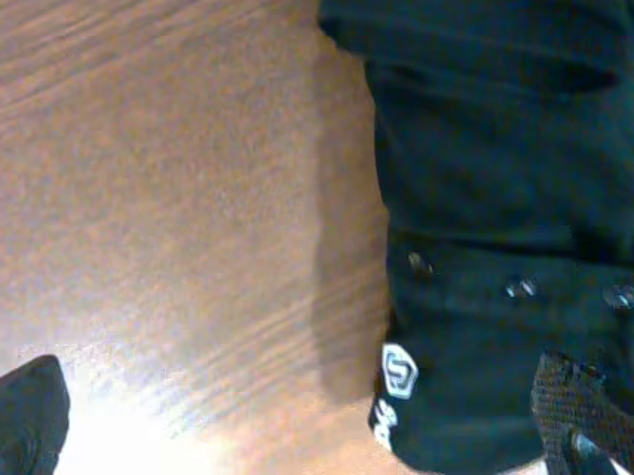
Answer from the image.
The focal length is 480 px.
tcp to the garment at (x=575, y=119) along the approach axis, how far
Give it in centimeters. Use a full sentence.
Measured along the approach axis, the fingertips are short of the garment at (x=575, y=119) by 9.4 centimeters.
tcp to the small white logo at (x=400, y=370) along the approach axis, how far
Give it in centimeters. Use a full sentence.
Measured along the approach axis, the fingertips are short of the small white logo at (x=400, y=370) by 8.6 centimeters.
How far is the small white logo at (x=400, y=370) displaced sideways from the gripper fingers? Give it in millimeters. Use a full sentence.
Lining my fingers up with the small white logo at (x=400, y=370) takes a sideways move of 42 millimeters right.
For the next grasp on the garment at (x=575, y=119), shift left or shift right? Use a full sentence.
To line up with the garment at (x=575, y=119), the gripper must shift right.
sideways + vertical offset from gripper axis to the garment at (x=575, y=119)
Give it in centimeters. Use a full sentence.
To line the gripper up with the garment at (x=575, y=119) in its own frame, it should move 9.6 centimeters right and 2.6 centimeters up.
